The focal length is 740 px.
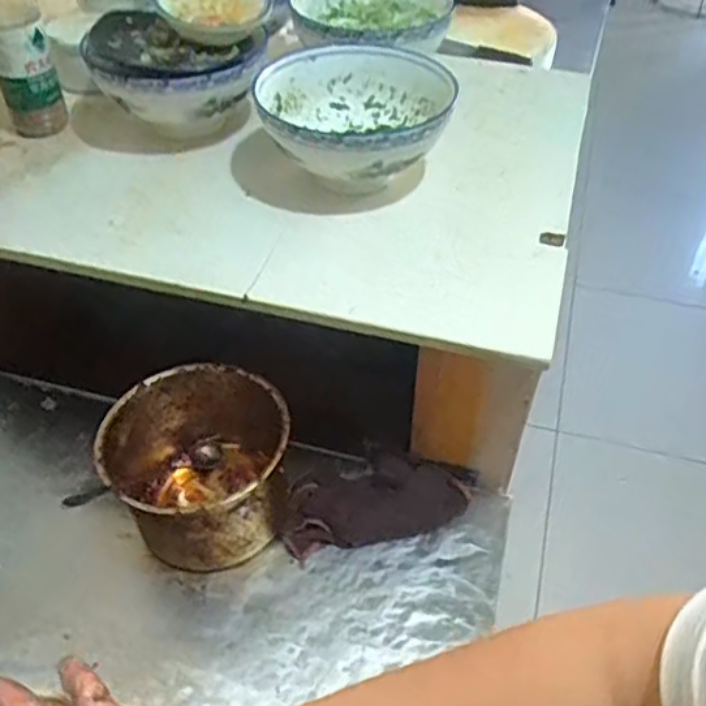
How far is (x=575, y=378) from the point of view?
2017mm

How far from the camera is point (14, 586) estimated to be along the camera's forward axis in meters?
0.691

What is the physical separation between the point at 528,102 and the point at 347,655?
0.653m

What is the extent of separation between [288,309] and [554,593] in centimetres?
162.5

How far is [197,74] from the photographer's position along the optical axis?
0.730m

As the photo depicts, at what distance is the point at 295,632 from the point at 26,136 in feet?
1.976

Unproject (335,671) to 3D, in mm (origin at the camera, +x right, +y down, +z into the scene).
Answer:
(-15, 275, 639)

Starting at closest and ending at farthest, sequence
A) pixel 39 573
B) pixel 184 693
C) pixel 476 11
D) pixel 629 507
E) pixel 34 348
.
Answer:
pixel 184 693
pixel 39 573
pixel 34 348
pixel 476 11
pixel 629 507

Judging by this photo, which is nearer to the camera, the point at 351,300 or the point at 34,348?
the point at 351,300

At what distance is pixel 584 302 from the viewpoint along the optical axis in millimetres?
1951

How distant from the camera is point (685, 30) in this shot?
246.4cm

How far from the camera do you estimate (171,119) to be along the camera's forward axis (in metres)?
0.761

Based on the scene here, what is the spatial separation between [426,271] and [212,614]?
1.217ft

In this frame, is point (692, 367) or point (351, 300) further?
point (692, 367)

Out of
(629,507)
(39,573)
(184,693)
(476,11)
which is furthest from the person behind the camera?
(629,507)

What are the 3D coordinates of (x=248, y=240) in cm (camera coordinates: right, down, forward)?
(-9.9, -10.7, 70.2)

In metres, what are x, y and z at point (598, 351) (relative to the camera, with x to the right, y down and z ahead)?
(0.663, -0.005, 2.003)

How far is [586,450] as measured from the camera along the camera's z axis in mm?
1786

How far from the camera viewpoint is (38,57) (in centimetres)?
77.3

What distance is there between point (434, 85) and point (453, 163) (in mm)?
87

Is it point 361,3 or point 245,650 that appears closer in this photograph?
point 245,650

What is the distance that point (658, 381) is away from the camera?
1.973 metres

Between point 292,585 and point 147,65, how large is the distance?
20.60 inches
